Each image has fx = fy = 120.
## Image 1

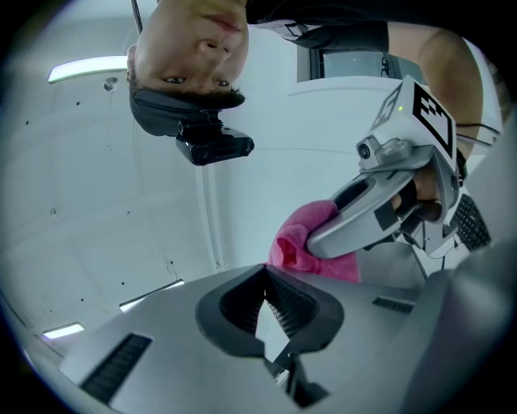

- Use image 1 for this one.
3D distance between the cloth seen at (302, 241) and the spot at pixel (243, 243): 2.00 metres
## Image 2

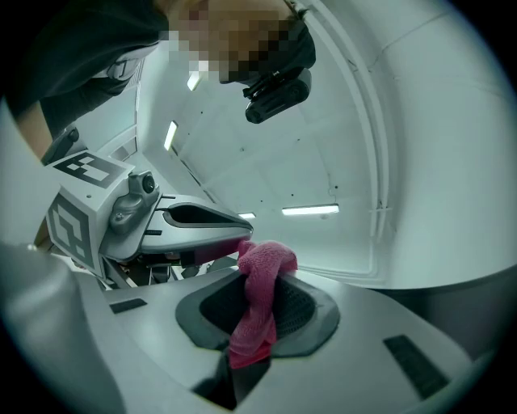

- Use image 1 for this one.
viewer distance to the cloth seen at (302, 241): 0.10 metres
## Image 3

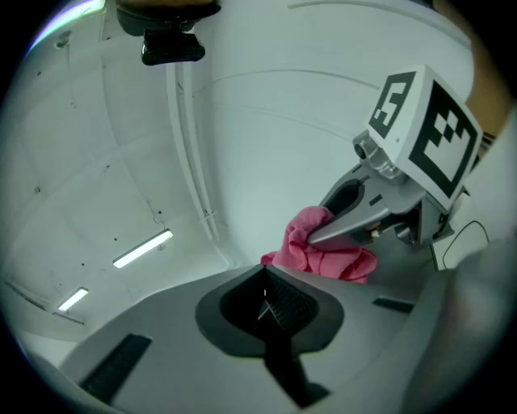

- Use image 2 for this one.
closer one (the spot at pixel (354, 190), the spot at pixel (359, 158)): The spot at pixel (359, 158)
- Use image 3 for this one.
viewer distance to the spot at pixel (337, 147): 0.59 metres
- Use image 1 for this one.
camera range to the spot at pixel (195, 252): 2.19 metres
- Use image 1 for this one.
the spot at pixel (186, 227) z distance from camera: 1.97 metres
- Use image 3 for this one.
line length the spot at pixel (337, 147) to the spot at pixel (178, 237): 3.10 metres
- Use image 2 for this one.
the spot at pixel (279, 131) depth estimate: 1.96 metres
